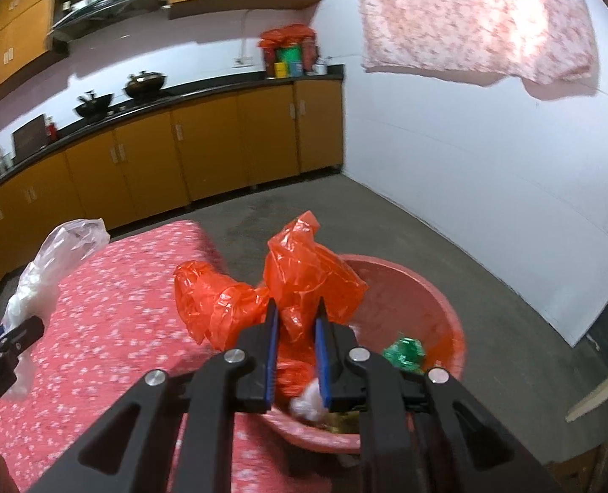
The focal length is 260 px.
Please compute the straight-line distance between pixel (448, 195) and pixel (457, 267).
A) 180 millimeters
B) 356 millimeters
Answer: B
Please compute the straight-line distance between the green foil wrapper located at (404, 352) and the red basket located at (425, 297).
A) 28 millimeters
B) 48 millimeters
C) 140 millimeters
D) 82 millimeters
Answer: D
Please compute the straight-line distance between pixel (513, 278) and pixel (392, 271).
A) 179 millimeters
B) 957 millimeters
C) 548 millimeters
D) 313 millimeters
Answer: B
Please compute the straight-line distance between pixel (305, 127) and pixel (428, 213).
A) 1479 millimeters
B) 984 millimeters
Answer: B
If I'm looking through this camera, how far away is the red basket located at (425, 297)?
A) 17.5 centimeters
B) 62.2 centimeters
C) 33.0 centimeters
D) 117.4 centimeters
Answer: C
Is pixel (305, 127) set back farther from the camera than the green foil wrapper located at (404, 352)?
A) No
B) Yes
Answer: B
